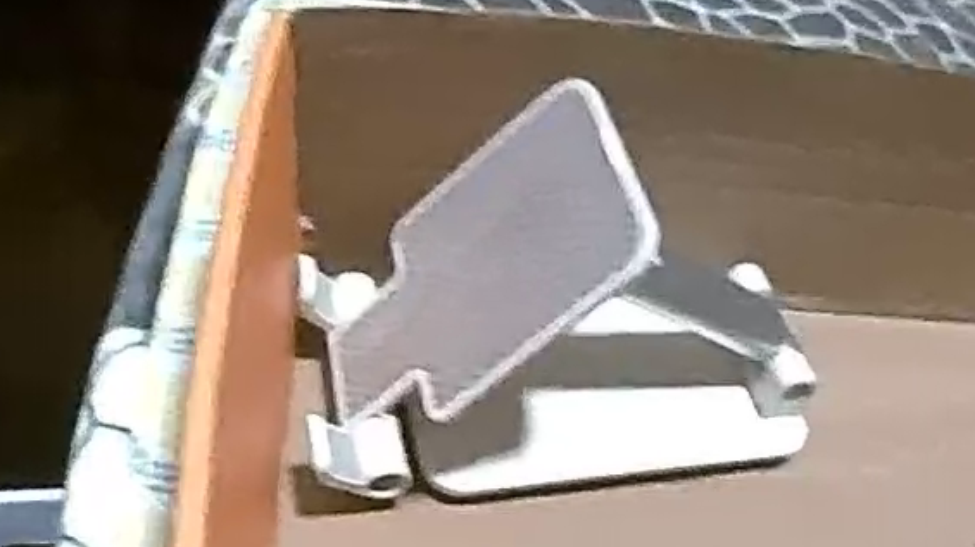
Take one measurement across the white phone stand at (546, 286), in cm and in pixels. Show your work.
Physical size ≈ 9.4 cm
Opposite edges: (527, 110), (569, 485)
Size in pixels = √((569 − 527)² + (485 − 110)²) = 377 px
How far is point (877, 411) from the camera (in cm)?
31.7
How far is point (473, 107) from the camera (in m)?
0.26
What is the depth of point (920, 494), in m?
0.30
